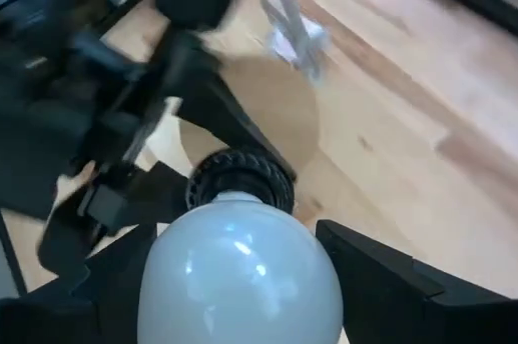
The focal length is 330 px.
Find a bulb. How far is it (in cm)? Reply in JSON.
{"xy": [240, 299], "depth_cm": 7.7}
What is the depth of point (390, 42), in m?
0.43
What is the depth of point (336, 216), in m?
0.40
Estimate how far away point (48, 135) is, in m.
0.11
